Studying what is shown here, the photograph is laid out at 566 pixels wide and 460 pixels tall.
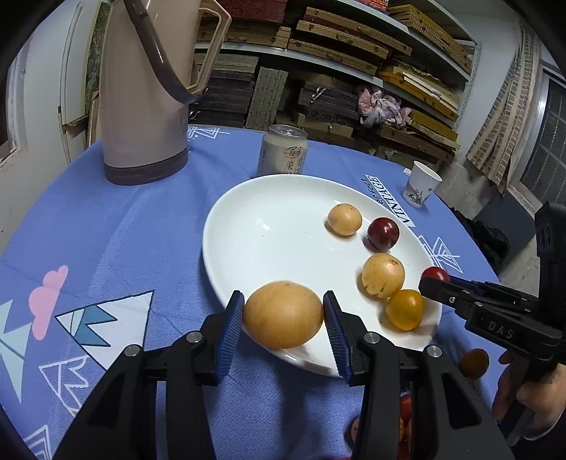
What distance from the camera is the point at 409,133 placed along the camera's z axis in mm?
1092

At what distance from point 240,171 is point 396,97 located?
133.8 cm

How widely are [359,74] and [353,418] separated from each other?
4.640 ft

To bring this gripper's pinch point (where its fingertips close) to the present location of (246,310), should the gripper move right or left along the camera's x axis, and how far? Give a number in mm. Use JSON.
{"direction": "left", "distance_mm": 20}

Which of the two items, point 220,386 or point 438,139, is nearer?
point 220,386

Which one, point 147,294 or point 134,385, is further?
point 147,294

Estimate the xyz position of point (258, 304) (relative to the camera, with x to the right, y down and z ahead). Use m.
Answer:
(-0.013, 0.033, 0.107)

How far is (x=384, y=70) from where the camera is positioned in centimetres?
93.9

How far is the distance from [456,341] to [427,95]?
4.824 feet

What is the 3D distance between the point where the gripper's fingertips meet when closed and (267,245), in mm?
97

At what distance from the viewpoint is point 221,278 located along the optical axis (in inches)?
6.07

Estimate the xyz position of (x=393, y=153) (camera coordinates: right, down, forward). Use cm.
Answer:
(70.9, -56.8, 120.0)

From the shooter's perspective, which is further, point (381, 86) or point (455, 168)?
point (455, 168)

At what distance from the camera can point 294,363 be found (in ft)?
0.38

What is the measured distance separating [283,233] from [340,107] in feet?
3.92

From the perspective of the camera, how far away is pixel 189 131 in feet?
1.36

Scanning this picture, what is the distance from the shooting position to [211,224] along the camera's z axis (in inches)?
7.21

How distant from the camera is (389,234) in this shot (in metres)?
0.23

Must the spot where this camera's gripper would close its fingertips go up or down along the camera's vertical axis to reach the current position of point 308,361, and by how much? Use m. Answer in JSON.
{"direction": "down", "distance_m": 0.038}

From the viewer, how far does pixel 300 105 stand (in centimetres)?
111.3

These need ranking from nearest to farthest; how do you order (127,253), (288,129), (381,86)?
(127,253) → (288,129) → (381,86)

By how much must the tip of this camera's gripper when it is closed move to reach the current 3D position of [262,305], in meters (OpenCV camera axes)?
(-0.010, -0.002, -0.025)

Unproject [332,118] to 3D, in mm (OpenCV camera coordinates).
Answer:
(291, -731, 1131)

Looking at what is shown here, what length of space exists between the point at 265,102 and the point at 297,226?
1133 mm

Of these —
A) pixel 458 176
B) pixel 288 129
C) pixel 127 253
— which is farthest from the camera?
pixel 458 176

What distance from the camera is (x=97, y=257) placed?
16.3 centimetres

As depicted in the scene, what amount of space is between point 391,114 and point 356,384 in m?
1.42
